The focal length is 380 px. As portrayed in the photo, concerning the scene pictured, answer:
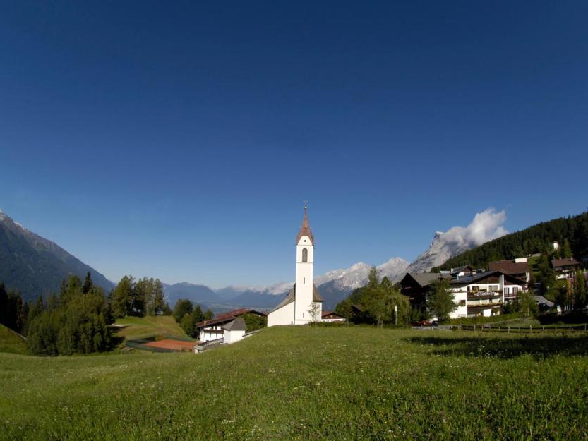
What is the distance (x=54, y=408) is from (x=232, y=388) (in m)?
4.87

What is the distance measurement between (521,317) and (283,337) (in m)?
41.2

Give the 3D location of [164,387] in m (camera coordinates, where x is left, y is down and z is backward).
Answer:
(4.40, 5.69, -13.19)

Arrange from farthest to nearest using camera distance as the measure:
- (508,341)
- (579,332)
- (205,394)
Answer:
(579,332) → (508,341) → (205,394)

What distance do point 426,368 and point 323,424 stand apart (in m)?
4.55

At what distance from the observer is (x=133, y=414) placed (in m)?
9.50

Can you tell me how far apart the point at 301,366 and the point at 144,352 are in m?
45.5

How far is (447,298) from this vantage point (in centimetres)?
5767

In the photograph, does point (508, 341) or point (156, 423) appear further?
point (508, 341)

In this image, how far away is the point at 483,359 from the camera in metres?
11.2

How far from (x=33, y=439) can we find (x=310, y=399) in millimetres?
5953

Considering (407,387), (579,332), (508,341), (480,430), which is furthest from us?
(579,332)

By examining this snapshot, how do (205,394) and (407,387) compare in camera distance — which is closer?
(407,387)

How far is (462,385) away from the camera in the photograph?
8080 millimetres

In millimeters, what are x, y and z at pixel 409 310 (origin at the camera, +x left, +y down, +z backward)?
(-17902, 13964, -57888)

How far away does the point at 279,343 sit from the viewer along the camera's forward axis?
28.7 m

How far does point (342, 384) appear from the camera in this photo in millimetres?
10198

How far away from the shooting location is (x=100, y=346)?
2803 inches

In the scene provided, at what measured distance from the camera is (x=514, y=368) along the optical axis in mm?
9091

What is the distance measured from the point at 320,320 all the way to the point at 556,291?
4103 centimetres

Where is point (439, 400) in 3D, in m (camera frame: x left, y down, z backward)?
(-2.88, 3.56, -7.39)

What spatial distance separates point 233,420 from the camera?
27.1ft

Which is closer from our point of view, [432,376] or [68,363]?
[432,376]
